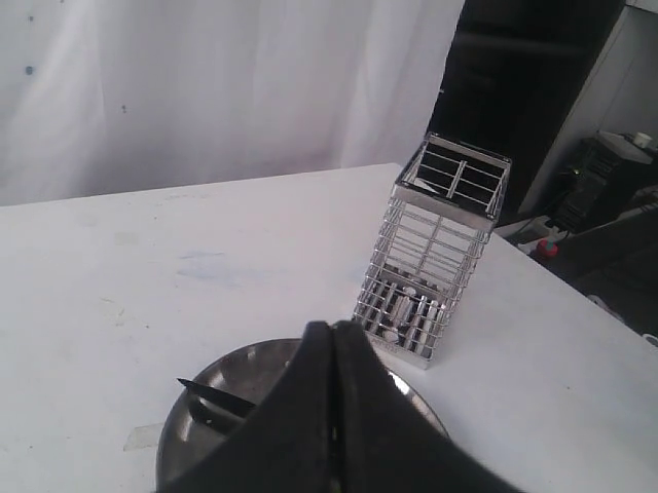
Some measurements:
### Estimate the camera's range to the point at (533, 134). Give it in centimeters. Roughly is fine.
Its depth is about 234 centimeters.

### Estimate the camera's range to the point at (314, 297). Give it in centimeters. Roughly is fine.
Its depth is about 65 centimeters.

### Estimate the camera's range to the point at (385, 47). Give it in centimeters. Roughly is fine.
Its depth is about 101 centimeters.

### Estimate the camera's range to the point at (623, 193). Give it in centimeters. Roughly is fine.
Its depth is about 250 centimeters.

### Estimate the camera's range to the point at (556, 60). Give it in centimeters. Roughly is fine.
Its depth is about 217 centimeters.

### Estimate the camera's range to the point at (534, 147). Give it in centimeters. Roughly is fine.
Its depth is about 239 centimeters.

